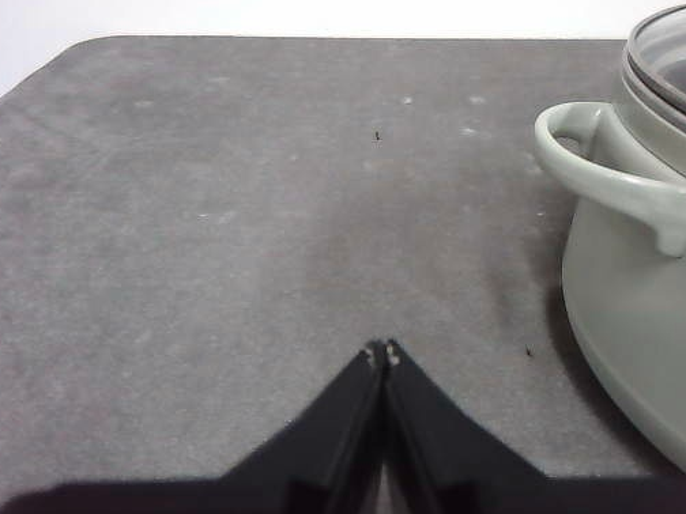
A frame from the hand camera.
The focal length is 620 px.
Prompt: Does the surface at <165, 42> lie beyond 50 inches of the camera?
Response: No

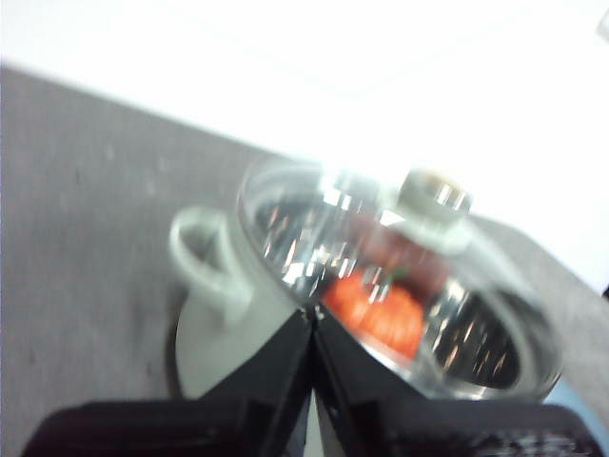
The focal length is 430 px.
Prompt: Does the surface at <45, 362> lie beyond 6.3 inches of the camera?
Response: Yes

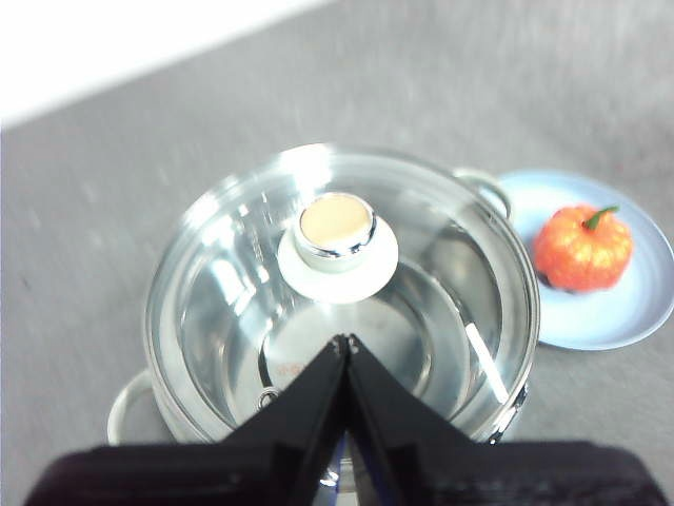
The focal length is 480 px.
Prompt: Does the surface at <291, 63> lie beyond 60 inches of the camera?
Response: No

